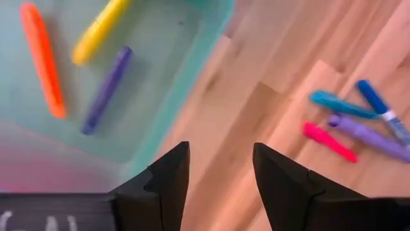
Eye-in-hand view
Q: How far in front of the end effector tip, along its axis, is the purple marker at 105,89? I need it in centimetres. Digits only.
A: 7.9
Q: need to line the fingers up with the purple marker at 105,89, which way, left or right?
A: left
